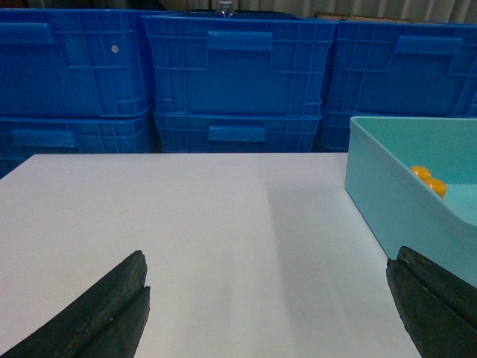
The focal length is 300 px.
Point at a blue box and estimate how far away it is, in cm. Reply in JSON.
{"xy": [254, 66], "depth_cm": 49.9}
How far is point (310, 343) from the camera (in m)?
0.230
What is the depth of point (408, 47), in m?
0.506
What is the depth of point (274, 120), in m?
0.545
